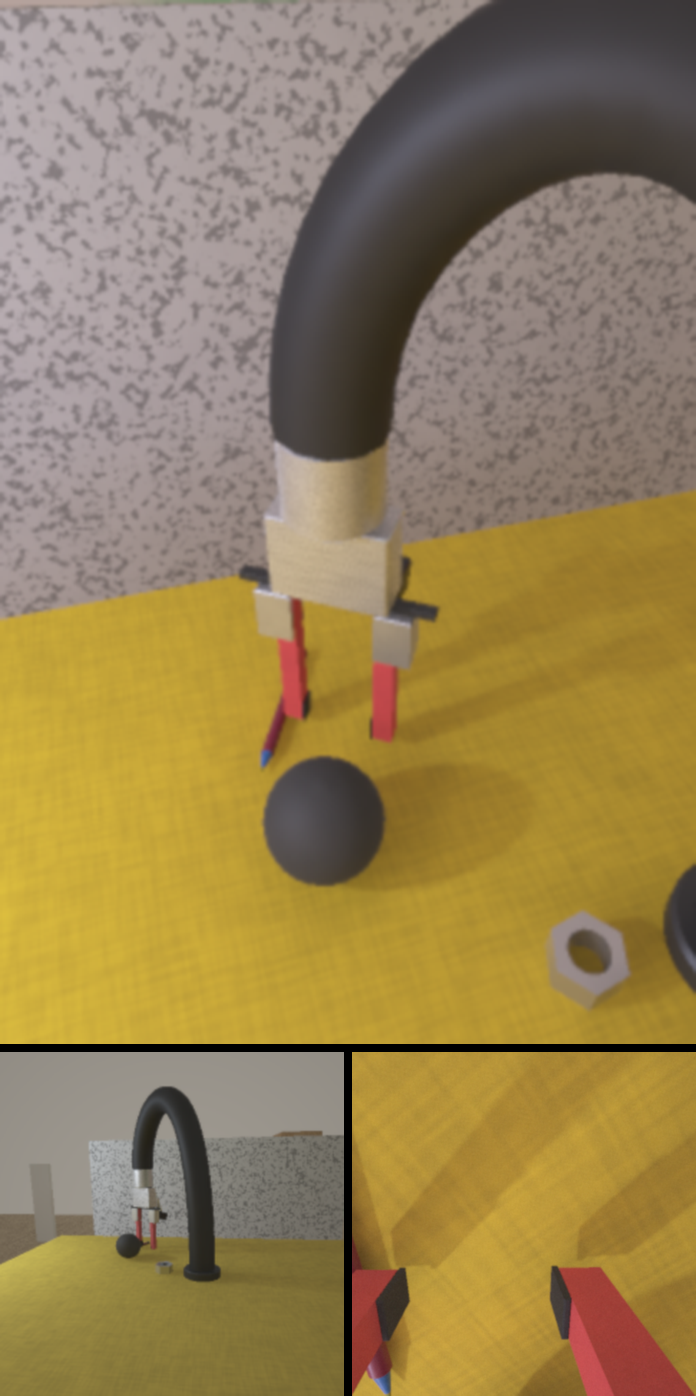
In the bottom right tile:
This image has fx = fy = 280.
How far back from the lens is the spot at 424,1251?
9.6 centimetres

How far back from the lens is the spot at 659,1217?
10.2 centimetres

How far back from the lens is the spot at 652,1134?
9.3 centimetres

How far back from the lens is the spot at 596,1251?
10.4 centimetres

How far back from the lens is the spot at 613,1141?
9.2 centimetres

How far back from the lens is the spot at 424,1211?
9.2 centimetres

